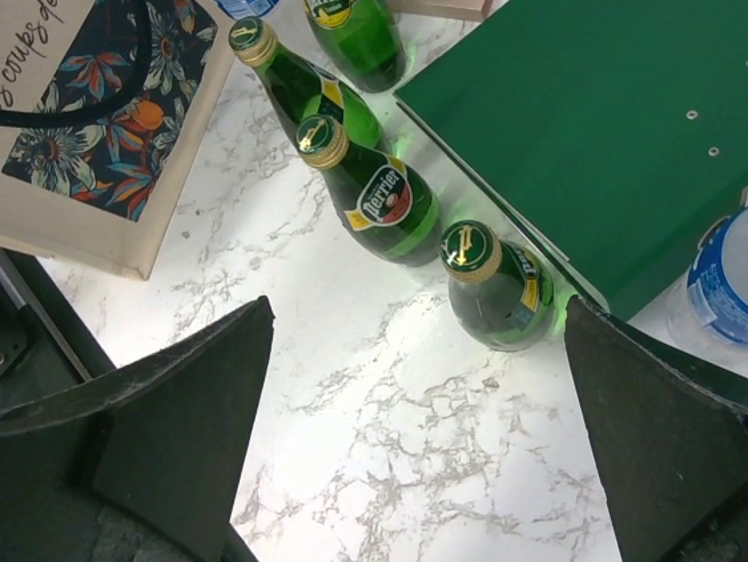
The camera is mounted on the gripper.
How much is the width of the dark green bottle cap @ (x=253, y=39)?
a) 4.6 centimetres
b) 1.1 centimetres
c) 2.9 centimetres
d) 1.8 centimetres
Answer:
c) 2.9 centimetres
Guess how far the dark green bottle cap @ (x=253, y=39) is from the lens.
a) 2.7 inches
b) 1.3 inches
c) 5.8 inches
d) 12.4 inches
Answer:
d) 12.4 inches
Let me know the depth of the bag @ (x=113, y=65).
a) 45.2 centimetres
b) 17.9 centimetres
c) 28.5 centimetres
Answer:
a) 45.2 centimetres
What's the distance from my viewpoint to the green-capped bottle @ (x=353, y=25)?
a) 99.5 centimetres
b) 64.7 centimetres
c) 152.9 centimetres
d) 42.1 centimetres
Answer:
d) 42.1 centimetres
